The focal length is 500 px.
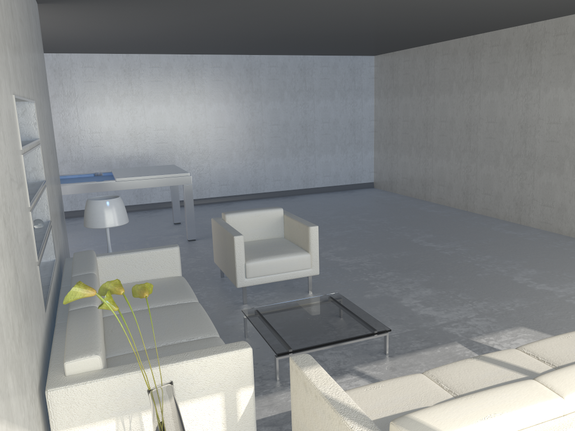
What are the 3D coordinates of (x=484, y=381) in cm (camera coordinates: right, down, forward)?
(86, 73, 218)

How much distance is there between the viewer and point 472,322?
3.66 metres

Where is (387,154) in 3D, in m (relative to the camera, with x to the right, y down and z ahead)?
(1.86, -1.14, 9.29)

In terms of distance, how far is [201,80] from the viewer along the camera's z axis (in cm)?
825

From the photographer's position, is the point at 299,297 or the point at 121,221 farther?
the point at 299,297

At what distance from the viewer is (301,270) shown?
4261 mm

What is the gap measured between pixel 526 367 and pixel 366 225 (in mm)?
4510

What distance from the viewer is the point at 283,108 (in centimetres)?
887

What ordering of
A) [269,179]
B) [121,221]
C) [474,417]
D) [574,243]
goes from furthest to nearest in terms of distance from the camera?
[269,179], [574,243], [121,221], [474,417]

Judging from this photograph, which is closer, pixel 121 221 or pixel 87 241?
pixel 121 221

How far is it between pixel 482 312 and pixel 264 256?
176 centimetres

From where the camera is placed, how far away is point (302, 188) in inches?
366

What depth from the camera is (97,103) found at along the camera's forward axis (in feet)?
25.4

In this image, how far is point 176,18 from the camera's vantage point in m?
5.00

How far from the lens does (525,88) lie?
6229mm

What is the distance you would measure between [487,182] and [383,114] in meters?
2.87

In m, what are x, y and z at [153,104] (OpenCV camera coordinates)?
(-2.16, -1.79, 8.04)

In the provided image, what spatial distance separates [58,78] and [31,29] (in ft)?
15.1

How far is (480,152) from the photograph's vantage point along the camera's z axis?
7.06m

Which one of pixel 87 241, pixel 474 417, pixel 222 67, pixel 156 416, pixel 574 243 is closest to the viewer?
pixel 474 417

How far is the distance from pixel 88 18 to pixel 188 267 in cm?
264

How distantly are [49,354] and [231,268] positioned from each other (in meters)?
1.99

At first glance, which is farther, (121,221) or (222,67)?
(222,67)
